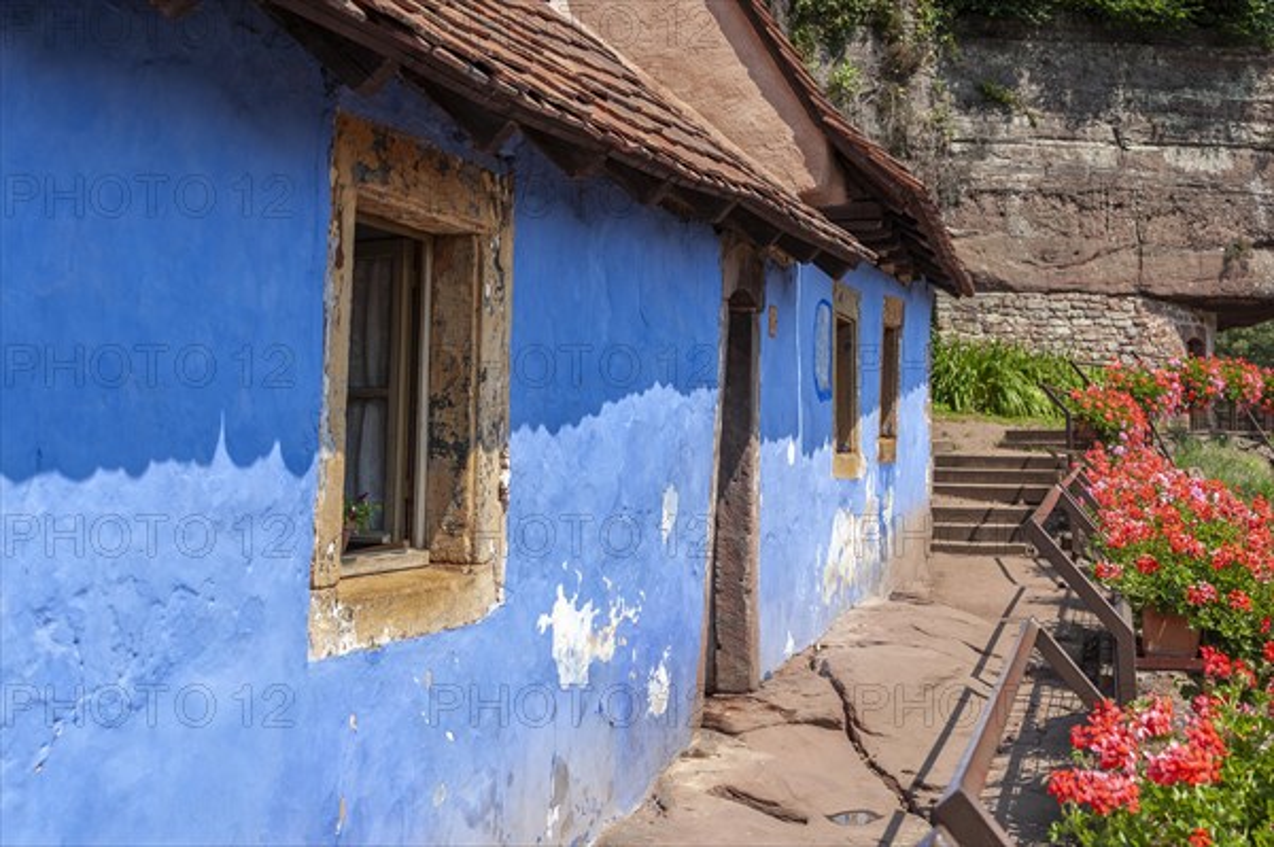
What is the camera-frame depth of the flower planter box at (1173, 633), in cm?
635.5
